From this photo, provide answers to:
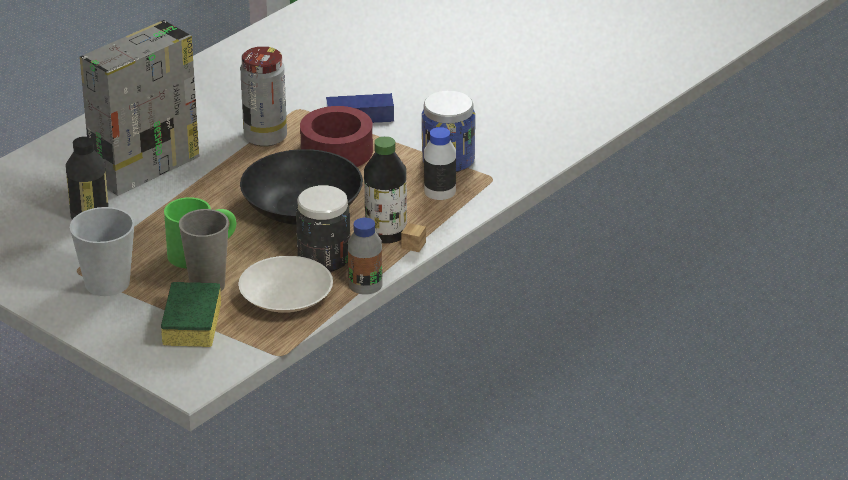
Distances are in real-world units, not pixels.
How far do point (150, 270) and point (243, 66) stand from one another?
1.275 feet

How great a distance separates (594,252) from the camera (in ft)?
16.15

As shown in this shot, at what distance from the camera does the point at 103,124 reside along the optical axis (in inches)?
148.57

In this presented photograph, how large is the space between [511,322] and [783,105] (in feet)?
3.18

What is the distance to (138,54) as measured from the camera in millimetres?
3750

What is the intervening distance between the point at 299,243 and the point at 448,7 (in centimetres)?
79.3

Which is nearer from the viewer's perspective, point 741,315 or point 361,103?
point 361,103

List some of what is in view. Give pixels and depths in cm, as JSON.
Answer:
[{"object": "bowl", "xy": [285, 283], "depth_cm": 363.1}, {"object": "bottle", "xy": [386, 190], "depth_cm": 366.9}]

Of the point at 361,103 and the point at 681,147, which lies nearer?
the point at 361,103

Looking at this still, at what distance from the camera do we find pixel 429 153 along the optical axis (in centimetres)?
378.0

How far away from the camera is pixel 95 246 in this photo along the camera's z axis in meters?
3.55

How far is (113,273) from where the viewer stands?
3590mm

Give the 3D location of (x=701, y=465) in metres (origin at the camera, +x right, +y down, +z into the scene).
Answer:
(0.475, 0.386, 4.388)

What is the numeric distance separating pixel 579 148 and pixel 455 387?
0.78 m

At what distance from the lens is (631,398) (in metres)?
4.54

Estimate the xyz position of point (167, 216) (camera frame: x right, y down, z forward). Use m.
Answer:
(-0.364, -0.033, 3.640)

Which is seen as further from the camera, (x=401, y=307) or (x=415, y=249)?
(x=401, y=307)

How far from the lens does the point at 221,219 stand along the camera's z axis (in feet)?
11.79
